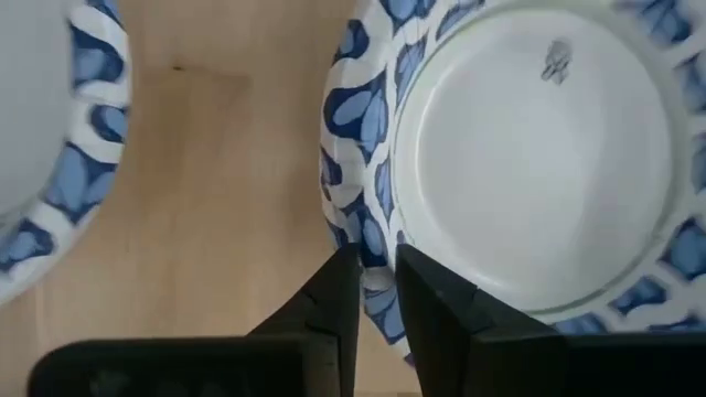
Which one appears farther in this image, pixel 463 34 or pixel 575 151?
pixel 575 151

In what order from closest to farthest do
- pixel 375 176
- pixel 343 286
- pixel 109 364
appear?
pixel 109 364 < pixel 343 286 < pixel 375 176

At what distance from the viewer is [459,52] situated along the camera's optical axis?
131 millimetres

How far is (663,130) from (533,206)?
0.060 meters

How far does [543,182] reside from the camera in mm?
150

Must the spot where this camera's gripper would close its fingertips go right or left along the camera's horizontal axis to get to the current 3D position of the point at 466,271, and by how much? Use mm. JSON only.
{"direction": "right", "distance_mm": 37}

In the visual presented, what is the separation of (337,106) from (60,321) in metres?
0.159

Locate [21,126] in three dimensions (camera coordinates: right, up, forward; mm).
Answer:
(-116, 25, 125)

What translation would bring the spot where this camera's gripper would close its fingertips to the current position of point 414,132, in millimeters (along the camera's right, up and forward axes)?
(13, 43, 26)

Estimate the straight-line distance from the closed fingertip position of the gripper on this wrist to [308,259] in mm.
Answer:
62

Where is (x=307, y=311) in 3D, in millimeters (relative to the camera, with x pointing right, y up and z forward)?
(-8, -20, 64)

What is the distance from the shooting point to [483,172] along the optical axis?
0.145 m

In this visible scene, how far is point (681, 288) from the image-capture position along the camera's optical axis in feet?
0.468

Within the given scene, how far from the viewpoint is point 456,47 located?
0.423 ft

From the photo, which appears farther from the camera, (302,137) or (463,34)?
(302,137)

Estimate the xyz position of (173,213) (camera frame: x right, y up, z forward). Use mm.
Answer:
(-77, -6, 155)

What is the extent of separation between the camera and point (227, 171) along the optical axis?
0.154 meters

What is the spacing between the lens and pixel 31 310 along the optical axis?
0.156 metres

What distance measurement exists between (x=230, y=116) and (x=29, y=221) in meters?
0.076

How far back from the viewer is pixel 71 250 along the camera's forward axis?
0.504ft

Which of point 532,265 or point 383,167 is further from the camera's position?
point 532,265

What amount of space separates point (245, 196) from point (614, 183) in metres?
0.159

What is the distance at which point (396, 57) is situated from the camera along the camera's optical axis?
106mm

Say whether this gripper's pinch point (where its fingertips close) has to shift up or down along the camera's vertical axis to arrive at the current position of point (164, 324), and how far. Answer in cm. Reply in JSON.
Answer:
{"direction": "down", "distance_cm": 3.9}

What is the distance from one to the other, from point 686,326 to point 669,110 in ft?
0.279

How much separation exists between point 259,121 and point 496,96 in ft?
0.316

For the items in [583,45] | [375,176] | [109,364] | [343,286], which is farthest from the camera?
[583,45]
